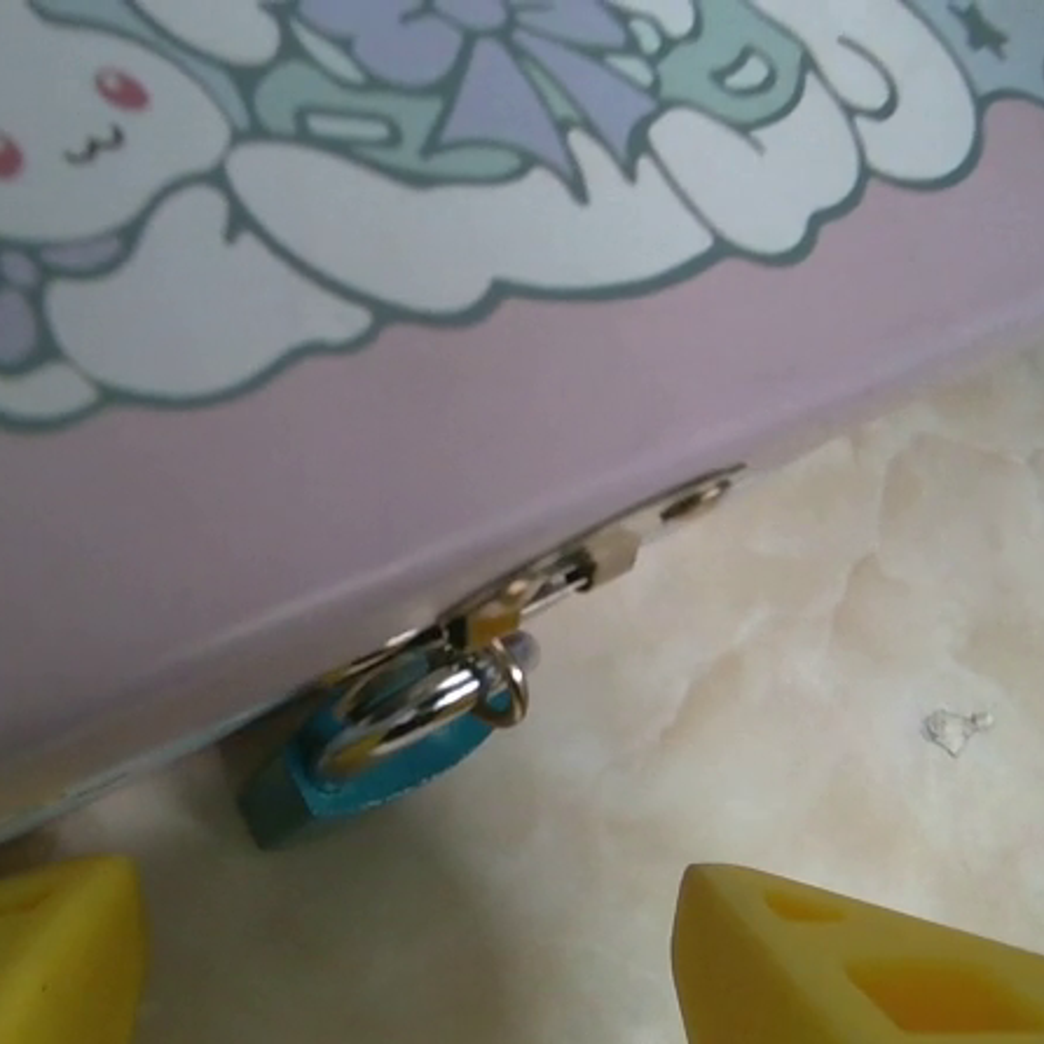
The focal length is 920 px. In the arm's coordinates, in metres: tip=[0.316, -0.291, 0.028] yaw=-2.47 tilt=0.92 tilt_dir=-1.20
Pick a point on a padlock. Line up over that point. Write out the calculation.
Padlock: at (366, 766)
Where the gripper would land: (363, 912)
Error right in the image ~ -0.008 m
Error up in the image ~ 0.012 m
Image right, in the arm's axes = (cos(yaw), sin(yaw)) = (cos(-2.47), sin(-2.47)) = (-0.783, -0.622)
Image up, in the arm's axes = (-sin(yaw), cos(yaw)) = (0.622, -0.783)
Move = error right * image right + error up * image up = -0.008 * (-0.783, -0.622) + 0.012 * (0.622, -0.783) = (0.014, -0.004) m
Target = tip + move = (0.316, -0.291) + (0.014, -0.004) = (0.330, -0.295) m
Length of the move = sqrt(0.014**2 + (-0.004)**2) = 0.015 m
Lined up before the move (within 0.02 m)? 0.015 < 0.02, so yes
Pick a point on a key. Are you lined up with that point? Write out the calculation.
Key: at (504, 684)
Where the gripper would land: (363, 912)
Error right in the image ~ 0.002 m
Error up in the image ~ 0.019 m
Image right, in the arm's axes = (cos(yaw), sin(yaw)) = (cos(-2.47), sin(-2.47)) = (-0.783, -0.622)
Image up, in the arm's axes = (-sin(yaw), cos(yaw)) = (0.622, -0.783)
Move = error right * image right + error up * image up = 0.002 * (-0.783, -0.622) + 0.019 * (0.622, -0.783) = (0.010, -0.016) m
Target = tip + move = (0.316, -0.291) + (0.010, -0.016) = (0.326, -0.307) m
Length of the move = sqrt(0.010**2 + (-0.016)**2) = 0.019 m
Lined up (within 0.02 m)? 0.019 < 0.02, so yes
